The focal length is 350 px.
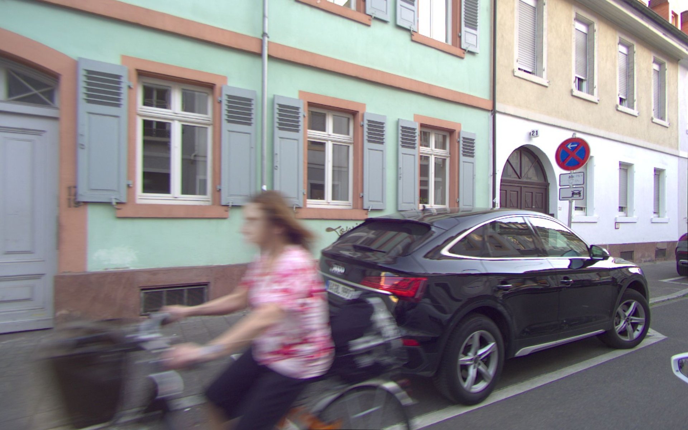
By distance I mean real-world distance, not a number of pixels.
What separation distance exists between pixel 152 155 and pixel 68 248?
20.7 ft

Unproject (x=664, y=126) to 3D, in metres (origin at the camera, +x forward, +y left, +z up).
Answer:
(13.76, -12.40, 3.40)

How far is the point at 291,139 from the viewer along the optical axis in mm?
5916

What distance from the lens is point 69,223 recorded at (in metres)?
4.45

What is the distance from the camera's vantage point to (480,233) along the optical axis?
11.2 feet

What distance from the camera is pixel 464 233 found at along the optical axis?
3.21 meters

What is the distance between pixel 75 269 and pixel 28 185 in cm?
118

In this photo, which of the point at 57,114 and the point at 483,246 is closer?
the point at 483,246

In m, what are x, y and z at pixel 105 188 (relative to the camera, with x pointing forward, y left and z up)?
(4.64, 3.17, 0.37)

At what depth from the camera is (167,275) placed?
4.98m

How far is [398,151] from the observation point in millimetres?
7044

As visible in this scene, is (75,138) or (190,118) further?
(190,118)

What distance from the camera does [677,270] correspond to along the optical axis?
1028 centimetres

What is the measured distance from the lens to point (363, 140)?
6.60 m

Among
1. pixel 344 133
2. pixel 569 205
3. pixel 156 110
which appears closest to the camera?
pixel 156 110

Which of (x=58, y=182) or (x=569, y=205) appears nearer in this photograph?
(x=58, y=182)

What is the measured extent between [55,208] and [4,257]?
2.71ft

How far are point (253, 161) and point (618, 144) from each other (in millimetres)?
12311

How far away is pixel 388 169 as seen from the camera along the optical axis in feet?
23.0

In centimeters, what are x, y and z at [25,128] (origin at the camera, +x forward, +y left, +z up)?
(443, 403, 107)

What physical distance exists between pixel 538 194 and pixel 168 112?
31.0ft

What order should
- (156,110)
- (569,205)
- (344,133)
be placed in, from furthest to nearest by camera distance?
(569,205)
(344,133)
(156,110)

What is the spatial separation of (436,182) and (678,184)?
12.9m
